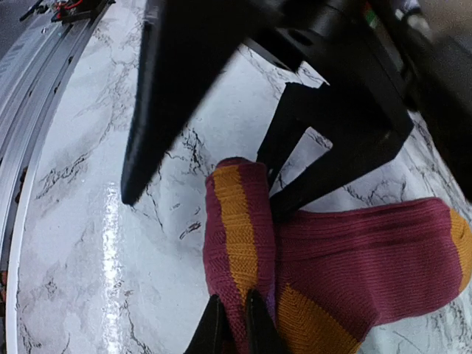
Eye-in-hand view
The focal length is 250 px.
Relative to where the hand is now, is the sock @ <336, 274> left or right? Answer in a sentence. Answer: The side of the gripper that the sock @ <336, 274> is on is the right.
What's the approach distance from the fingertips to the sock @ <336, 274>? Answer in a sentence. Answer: In the gripper's forward direction, the gap from the tips to the sock @ <336, 274> measures 18 mm.
